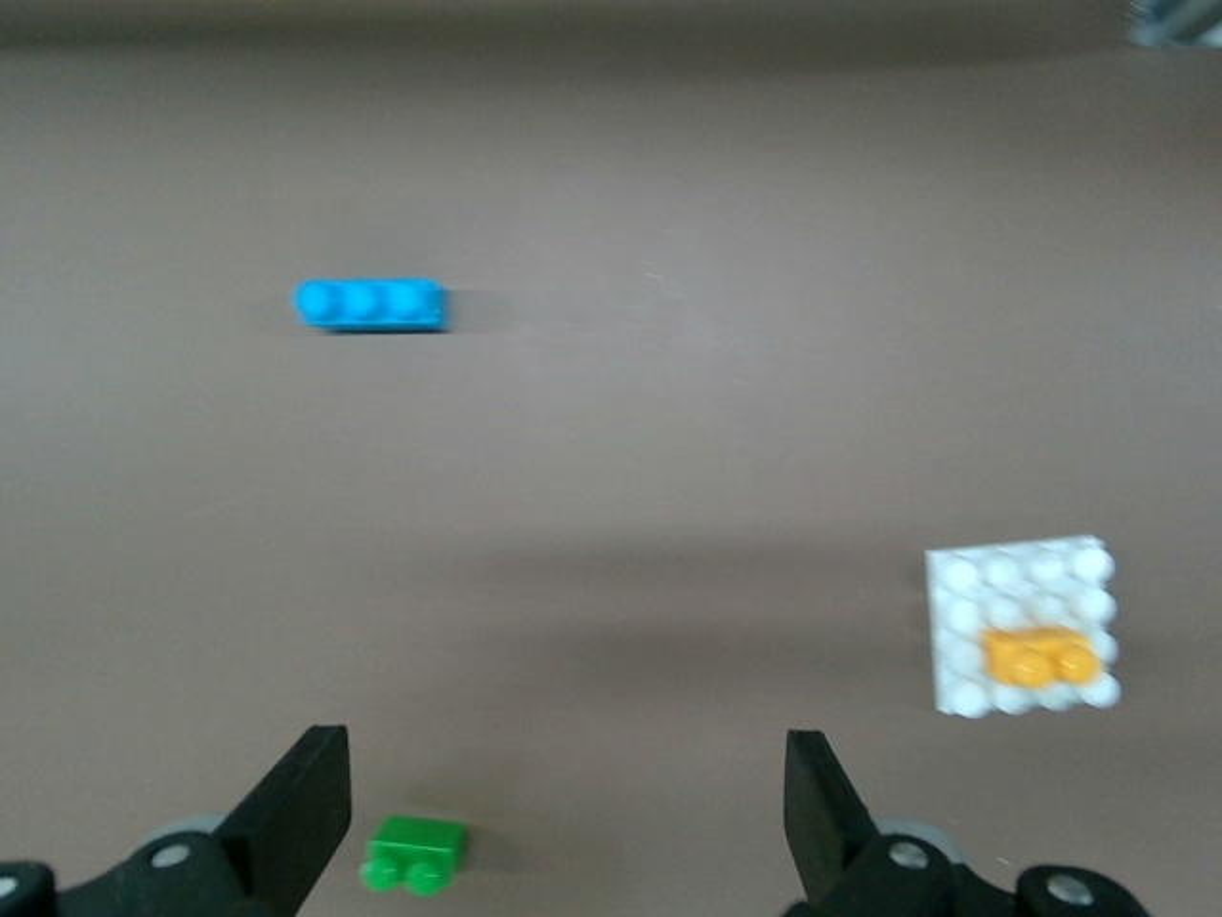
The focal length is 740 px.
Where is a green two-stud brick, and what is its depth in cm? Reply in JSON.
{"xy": [417, 853], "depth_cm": 55.7}
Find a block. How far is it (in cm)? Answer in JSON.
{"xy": [1041, 658], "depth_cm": 51.9}
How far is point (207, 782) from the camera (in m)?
0.60
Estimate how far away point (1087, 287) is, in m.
0.55
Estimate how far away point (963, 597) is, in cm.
55.5
